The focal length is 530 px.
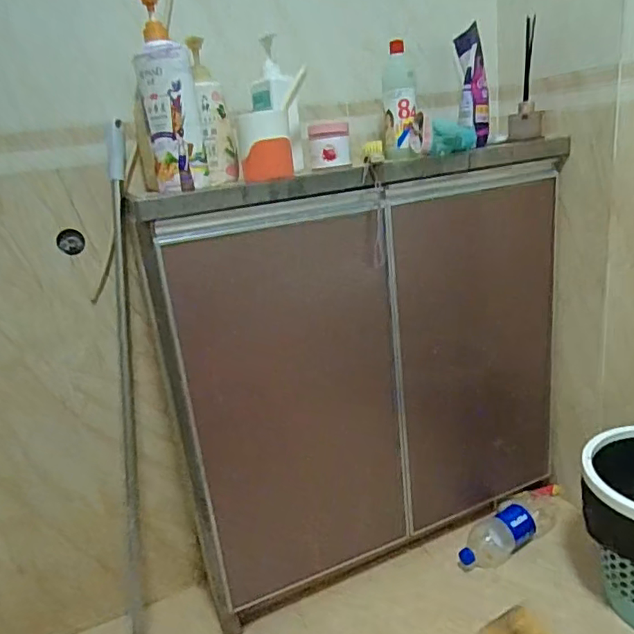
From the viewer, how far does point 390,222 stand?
88.0 cm

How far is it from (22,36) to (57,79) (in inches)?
2.72

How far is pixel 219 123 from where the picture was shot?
0.837 metres

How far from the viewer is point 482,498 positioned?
113.2 cm

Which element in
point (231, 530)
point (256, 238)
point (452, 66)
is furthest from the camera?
point (452, 66)

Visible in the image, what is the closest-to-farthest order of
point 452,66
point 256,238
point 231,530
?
point 256,238 → point 231,530 → point 452,66

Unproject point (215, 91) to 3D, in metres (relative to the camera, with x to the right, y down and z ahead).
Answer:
(-0.160, -0.354, 0.829)

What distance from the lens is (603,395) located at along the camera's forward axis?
102.6cm

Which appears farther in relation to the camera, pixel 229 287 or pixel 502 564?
pixel 502 564

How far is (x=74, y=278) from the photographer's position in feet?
2.892

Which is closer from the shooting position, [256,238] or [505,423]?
[256,238]

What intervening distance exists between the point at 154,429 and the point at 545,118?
3.018 feet

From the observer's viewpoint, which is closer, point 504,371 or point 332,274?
point 332,274

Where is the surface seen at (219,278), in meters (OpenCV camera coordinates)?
(-0.149, -0.058, 0.809)

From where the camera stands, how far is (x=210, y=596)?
104.3cm

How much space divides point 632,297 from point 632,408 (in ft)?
0.748

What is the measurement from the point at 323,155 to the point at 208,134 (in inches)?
7.17

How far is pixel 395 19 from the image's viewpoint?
1018mm

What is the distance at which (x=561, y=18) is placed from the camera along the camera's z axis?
3.140 feet

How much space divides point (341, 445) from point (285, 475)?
0.117m

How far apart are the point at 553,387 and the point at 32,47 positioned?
3.697 feet

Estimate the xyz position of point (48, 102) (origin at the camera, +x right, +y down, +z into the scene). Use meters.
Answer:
(-0.423, -0.338, 0.832)

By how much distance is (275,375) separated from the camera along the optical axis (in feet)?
2.999
